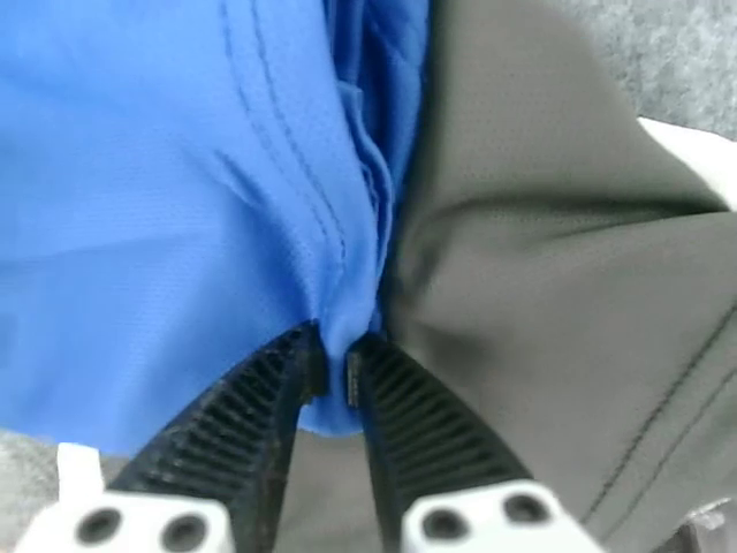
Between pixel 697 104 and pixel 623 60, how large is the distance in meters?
0.03

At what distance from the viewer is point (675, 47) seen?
0.458 ft

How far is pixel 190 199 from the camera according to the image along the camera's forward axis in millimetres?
141

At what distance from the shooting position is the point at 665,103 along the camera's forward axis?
0.14 metres

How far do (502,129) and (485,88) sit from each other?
10mm

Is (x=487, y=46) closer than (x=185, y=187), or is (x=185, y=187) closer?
(x=487, y=46)

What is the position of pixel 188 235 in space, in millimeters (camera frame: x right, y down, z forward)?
(-48, -9, 144)

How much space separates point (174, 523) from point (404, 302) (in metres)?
0.08

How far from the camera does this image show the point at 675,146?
0.14m

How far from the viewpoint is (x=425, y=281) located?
0.14m

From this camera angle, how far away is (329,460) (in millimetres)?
158

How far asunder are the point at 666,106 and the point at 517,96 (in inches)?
2.21

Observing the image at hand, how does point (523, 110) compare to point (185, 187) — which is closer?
point (523, 110)

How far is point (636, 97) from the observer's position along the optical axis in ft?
0.48

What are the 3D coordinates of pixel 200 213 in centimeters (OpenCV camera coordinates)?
(-4.3, -1.5, 14.1)

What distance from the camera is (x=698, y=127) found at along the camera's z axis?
0.484 ft

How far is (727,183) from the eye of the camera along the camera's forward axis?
13.9 centimetres

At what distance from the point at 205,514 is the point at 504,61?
10.7 centimetres

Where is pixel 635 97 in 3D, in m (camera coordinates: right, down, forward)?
(0.075, -0.047, 0.145)
